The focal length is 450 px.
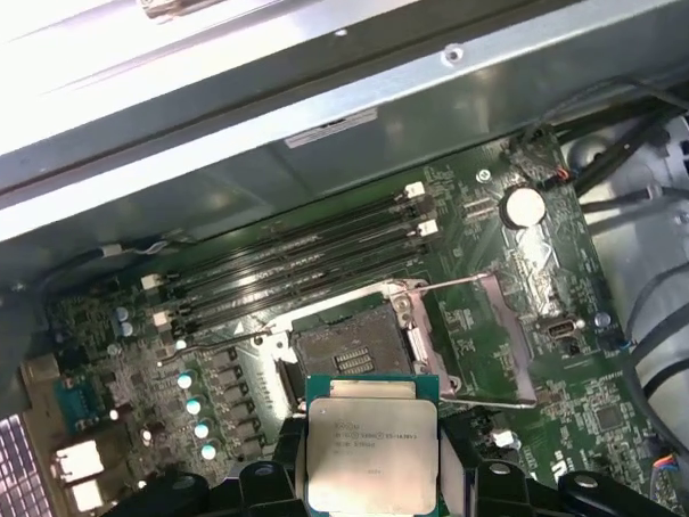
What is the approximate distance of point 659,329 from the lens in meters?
0.196

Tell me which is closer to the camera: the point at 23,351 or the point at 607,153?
the point at 23,351

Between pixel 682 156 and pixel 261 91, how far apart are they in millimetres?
251

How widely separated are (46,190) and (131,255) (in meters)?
0.139

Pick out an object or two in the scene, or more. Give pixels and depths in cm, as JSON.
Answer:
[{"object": "open socket", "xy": [342, 353], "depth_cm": 24.7}, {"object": "cpu", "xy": [370, 441], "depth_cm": 14.9}]

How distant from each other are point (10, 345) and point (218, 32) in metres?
0.206

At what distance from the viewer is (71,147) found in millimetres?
103

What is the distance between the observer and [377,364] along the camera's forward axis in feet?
0.808

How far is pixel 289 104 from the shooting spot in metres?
0.101

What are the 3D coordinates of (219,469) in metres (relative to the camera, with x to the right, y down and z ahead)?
(-0.071, 0.120, 0.254)

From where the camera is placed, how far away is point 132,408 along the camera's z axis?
25.7 cm

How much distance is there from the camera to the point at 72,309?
260 millimetres

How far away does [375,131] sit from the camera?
16.2 cm

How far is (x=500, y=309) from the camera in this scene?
0.808ft

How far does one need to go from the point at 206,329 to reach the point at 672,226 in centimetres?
27.0

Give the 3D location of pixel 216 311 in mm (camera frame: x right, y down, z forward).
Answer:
(-72, 30, 254)

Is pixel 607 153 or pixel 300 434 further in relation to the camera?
pixel 607 153

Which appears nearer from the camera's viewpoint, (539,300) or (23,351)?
(23,351)
